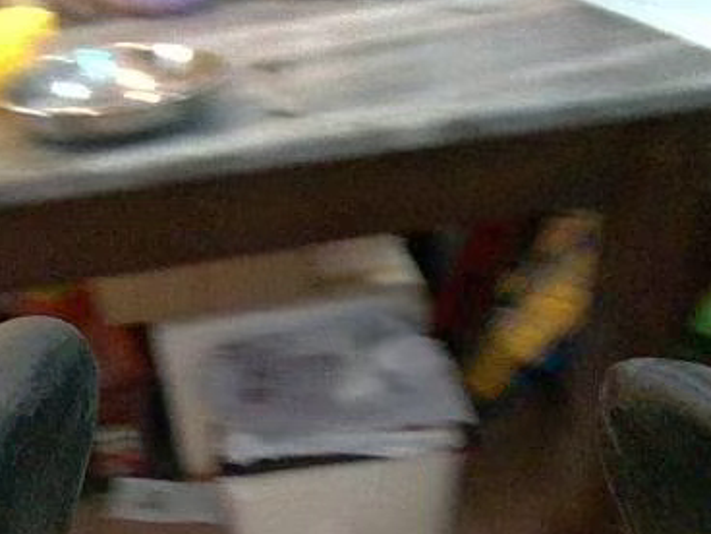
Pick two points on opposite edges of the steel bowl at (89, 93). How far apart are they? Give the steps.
Physical size ~ 14.9 cm
Endpoints: (0, 103), (223, 79)
Apparent size = sqrt((223 - 0)**2 + (103 - 79)**2) = 224 px
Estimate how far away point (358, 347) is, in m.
1.02
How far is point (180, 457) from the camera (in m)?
1.19
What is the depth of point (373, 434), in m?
0.92
